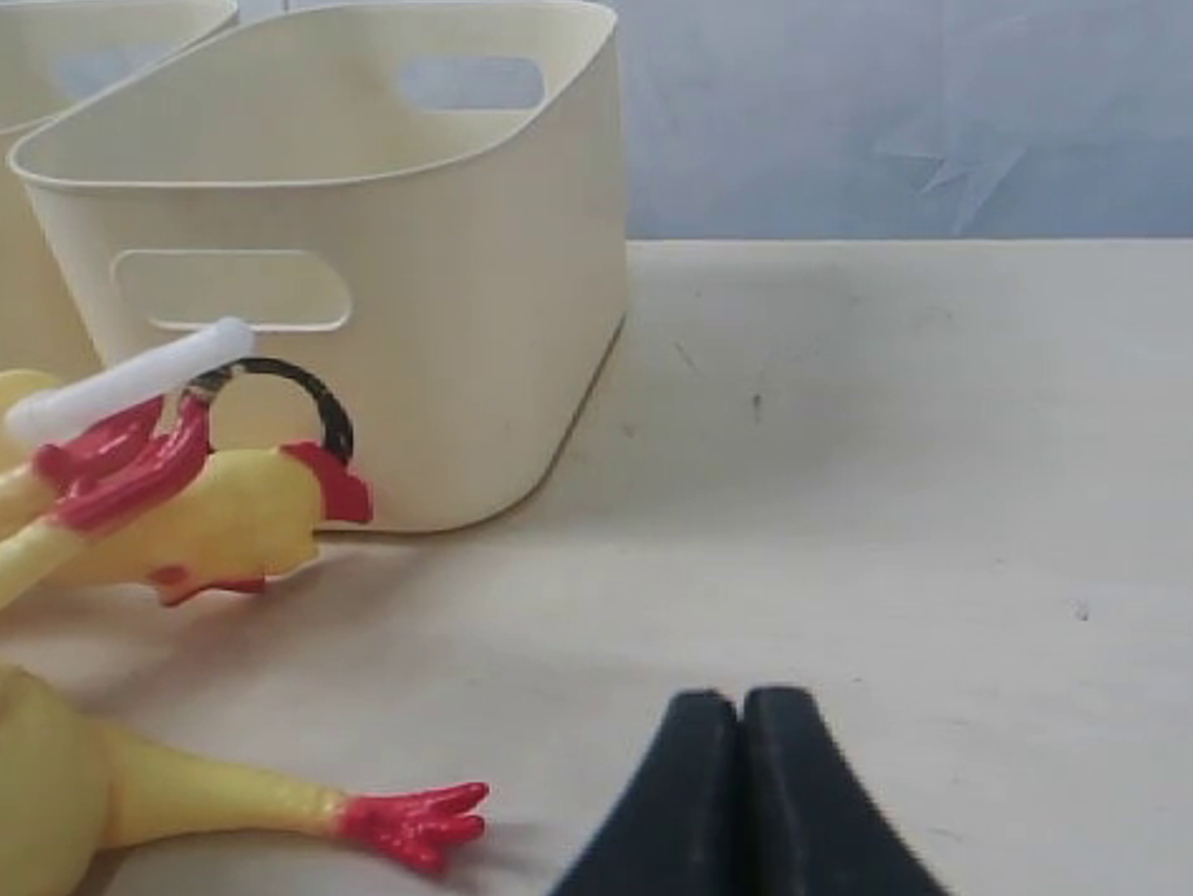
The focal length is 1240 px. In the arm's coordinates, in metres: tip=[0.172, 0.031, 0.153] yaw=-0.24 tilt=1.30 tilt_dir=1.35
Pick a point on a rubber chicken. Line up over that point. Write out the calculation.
Rubber chicken: at (46, 783)
Where the gripper would land: below the picture
Offset right in the picture ≈ -0.175 m
Offset up in the picture ≈ 0.123 m
Picture right, in the arm's axes = (cos(yaw), sin(yaw)) = (cos(-0.24), sin(-0.24)) = (0.971, -0.238)
Picture up, in the arm's axes = (-sin(yaw), cos(yaw)) = (0.238, 0.971)
Move = offset right · picture right + offset up · picture up = -0.175 · (0.971, -0.238) + 0.123 · (0.238, 0.971) = (-0.141, 0.161) m
Target = tip + move = (0.172, 0.031) + (-0.141, 0.161) = (0.031, 0.192) m
Length of the move = √((-0.141)² + 0.161²) = 0.214 m
Lined up before the move (within 0.02 m)? 0.214 ≥ 0.02, so no
